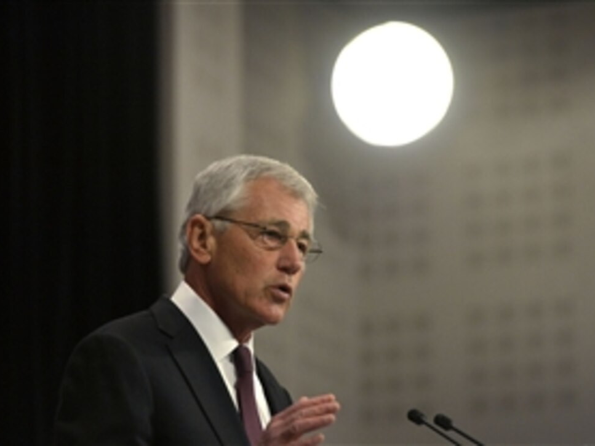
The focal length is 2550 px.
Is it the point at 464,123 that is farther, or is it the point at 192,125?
the point at 464,123

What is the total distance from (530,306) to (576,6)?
5.78 feet

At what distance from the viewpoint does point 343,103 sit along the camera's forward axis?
12351 millimetres

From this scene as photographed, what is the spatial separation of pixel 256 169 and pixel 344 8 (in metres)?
9.55

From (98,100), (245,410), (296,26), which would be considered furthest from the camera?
(296,26)

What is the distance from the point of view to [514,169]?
14.3 metres

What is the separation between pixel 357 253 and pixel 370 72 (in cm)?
313

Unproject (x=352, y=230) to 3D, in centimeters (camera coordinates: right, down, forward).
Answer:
(32, 5, 1495)

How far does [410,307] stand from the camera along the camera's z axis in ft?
48.0

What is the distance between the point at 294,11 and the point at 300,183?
351 inches

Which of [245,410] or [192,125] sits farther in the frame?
[192,125]

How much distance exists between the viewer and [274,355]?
1233cm

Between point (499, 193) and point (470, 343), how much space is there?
2.83 ft

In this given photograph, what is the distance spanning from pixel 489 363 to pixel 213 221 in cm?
894

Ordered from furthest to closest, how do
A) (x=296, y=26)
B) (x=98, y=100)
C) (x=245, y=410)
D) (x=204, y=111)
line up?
1. (x=296, y=26)
2. (x=204, y=111)
3. (x=98, y=100)
4. (x=245, y=410)

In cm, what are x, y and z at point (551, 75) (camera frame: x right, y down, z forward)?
(143, -83, 1438)

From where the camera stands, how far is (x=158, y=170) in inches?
360

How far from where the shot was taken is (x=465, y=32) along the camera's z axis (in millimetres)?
14945

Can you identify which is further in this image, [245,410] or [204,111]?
[204,111]

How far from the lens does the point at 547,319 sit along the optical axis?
13.8 meters

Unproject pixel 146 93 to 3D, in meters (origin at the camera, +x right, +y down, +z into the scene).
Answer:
(-0.55, -0.47, 9.23)

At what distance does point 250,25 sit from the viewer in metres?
12.8

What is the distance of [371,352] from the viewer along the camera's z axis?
14695 mm
